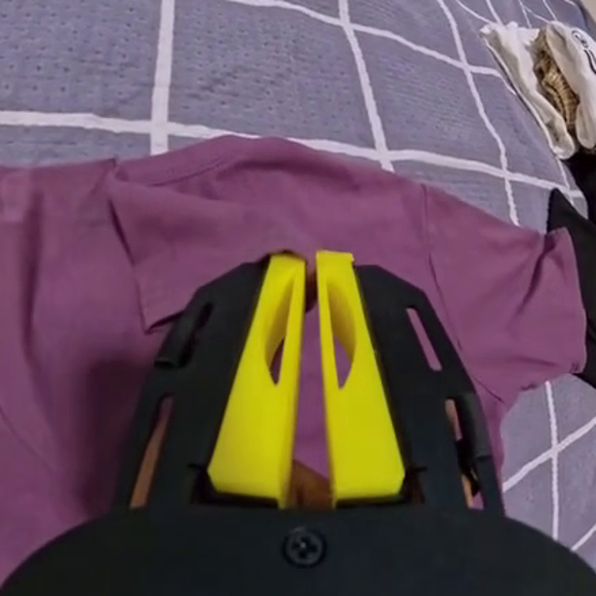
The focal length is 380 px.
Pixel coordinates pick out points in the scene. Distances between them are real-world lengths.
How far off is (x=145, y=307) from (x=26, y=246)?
7.8cm

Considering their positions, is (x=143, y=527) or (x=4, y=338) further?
(x=4, y=338)

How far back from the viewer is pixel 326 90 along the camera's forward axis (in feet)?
0.985

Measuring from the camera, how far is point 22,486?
0.162 meters

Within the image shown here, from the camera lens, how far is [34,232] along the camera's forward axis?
7.27 inches

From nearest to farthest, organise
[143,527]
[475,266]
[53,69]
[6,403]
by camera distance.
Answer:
[143,527], [6,403], [53,69], [475,266]

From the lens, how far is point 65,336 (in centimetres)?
18.5

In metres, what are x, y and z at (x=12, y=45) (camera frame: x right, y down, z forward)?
(-0.203, -0.167, 0.182)

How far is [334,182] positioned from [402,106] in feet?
0.468

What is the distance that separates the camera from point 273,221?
9.55 inches

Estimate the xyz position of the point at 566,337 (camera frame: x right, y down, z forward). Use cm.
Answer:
(28.7, 5.0, 35.0)

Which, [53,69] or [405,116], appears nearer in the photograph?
[53,69]

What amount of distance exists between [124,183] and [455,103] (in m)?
0.363

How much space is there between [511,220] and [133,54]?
402 millimetres

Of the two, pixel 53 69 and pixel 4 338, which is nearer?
pixel 4 338

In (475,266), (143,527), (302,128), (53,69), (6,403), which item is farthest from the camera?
(475,266)

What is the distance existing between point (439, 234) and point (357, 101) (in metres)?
0.141

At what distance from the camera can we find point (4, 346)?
16.9 centimetres

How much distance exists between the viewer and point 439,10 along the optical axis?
0.411m

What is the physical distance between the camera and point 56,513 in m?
0.167

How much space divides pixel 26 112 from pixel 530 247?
47.5 cm

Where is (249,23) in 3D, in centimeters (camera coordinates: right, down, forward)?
(-4.5, -23.8, 27.8)

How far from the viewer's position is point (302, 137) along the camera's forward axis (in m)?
0.279
